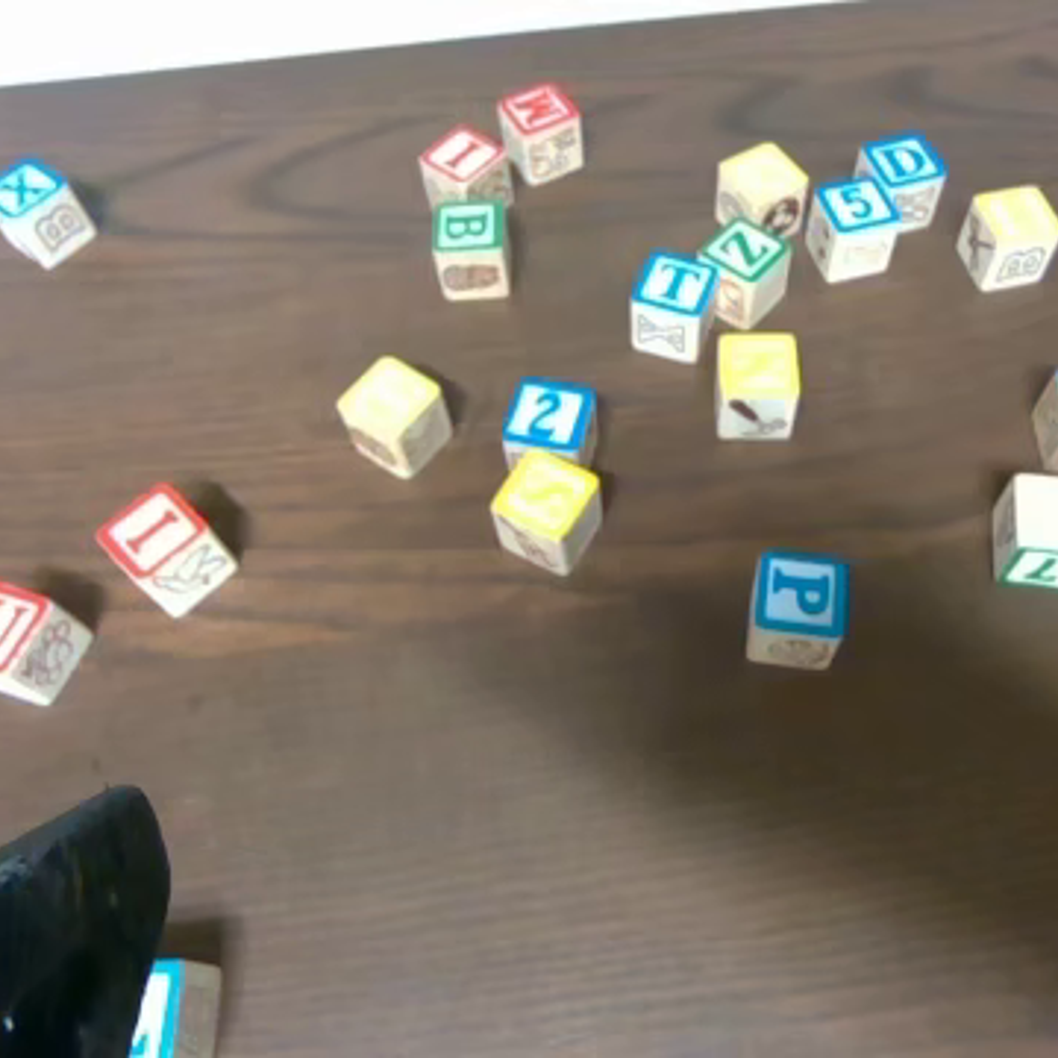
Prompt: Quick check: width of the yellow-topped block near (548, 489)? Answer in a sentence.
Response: Side to side, the width of the yellow-topped block near (548, 489) is about 1.2 in.

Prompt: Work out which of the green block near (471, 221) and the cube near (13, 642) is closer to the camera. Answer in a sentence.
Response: Measured from the camera, the closer of the green block near (471, 221) and the cube near (13, 642) is the cube.

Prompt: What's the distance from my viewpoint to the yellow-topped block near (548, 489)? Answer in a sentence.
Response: The depth of the yellow-topped block near (548, 489) is 13.5 in.

